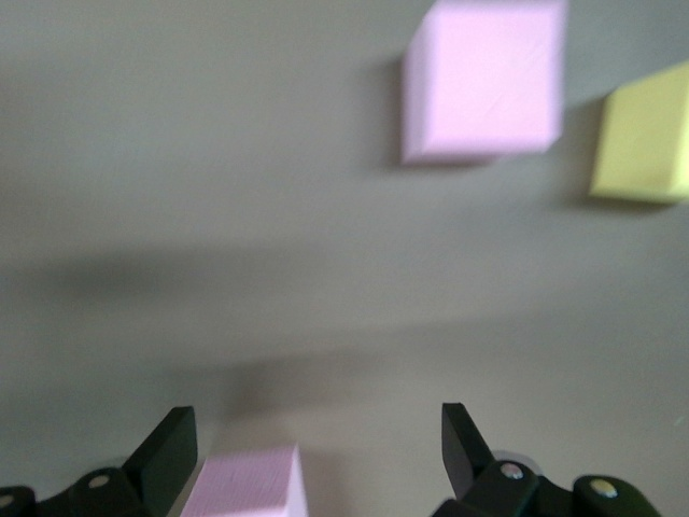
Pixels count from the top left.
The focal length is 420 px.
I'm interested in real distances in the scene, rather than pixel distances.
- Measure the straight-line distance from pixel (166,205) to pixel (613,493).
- Approximately 24.3 cm.
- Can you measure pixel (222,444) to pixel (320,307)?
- Approximately 10.9 cm.
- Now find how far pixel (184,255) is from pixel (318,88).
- Approximately 12.7 cm.
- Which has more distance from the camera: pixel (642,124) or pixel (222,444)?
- Pixel (222,444).
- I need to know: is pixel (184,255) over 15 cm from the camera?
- Yes.
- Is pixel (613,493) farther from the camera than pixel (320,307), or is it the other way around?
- Pixel (320,307).
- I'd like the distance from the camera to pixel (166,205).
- Approximately 24.7 cm.
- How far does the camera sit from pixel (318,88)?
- Approximately 24.2 cm.
